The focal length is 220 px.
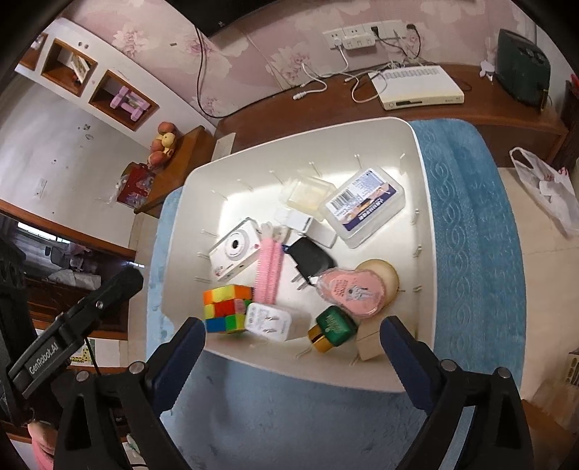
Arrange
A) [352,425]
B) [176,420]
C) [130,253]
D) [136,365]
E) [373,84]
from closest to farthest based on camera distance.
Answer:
1. [136,365]
2. [352,425]
3. [176,420]
4. [373,84]
5. [130,253]

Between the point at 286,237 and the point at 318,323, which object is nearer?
the point at 318,323

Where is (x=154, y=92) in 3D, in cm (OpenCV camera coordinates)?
(-59.9, -65.8, 72.3)

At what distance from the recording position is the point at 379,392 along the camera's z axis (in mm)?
183

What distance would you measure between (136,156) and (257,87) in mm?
1800

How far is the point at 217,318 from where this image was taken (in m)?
0.25

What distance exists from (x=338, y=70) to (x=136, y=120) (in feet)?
3.32

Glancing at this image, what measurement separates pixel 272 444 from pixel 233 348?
6.50 inches

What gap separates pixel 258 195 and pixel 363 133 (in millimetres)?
172

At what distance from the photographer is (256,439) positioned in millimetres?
216

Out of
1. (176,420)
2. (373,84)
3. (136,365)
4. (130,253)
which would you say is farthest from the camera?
(130,253)

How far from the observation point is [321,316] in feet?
0.69

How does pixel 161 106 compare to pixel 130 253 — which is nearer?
pixel 161 106

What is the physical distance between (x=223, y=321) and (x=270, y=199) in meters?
0.17

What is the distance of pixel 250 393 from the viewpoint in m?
0.25

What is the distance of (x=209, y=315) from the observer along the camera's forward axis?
0.835 ft

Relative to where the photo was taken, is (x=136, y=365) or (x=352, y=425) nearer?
(x=136, y=365)

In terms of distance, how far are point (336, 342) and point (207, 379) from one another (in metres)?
0.23

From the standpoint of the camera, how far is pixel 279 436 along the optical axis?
0.21 metres

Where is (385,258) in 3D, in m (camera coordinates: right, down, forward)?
(0.104, 0.024, 0.228)

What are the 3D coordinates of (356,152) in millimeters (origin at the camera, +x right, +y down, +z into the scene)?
(67, -85, 209)

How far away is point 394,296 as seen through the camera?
200 millimetres

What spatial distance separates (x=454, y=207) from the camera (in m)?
0.21
